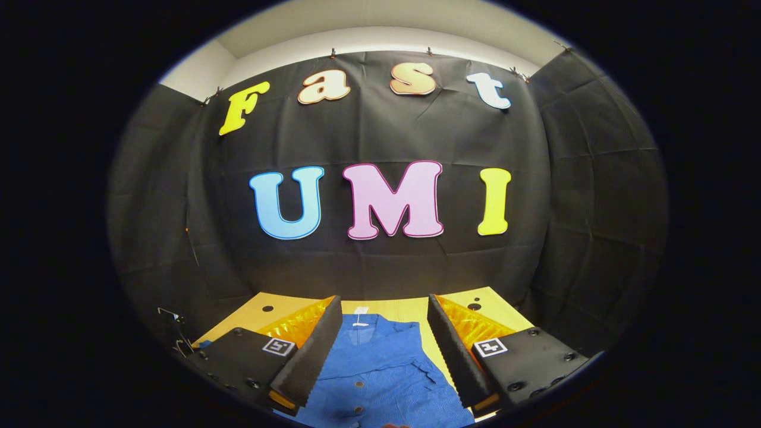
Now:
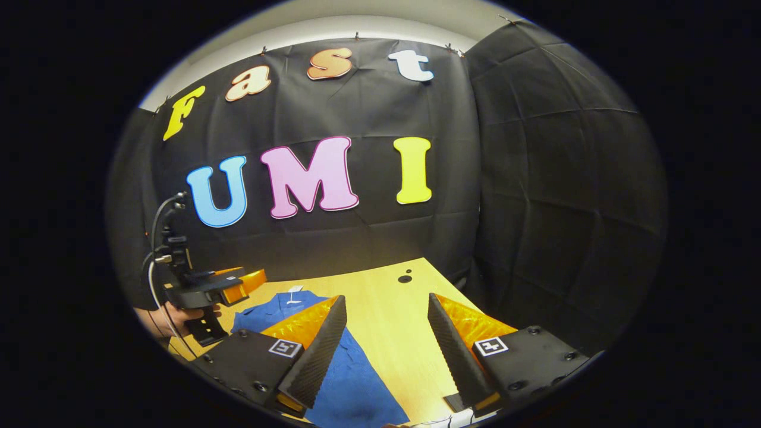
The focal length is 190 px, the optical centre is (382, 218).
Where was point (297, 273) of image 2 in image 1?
[365, 295]
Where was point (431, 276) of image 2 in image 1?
[498, 304]
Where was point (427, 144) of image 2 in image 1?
[508, 176]
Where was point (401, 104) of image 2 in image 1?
[486, 132]
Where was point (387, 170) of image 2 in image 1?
[472, 200]
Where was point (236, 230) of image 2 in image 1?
[304, 244]
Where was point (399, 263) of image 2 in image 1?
[467, 291]
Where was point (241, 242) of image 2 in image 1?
[306, 257]
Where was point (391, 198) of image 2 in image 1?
[472, 229]
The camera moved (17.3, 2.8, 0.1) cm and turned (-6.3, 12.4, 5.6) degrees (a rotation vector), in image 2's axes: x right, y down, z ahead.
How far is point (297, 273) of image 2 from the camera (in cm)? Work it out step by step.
Same point in image 1: (365, 295)
Lens distortion: too large to triangulate
Estimated depth ≈ 78.1 cm
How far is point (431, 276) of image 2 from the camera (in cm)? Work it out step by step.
Same point in image 1: (498, 304)
Lens distortion: too large to triangulate
Estimated depth ≈ 72.5 cm
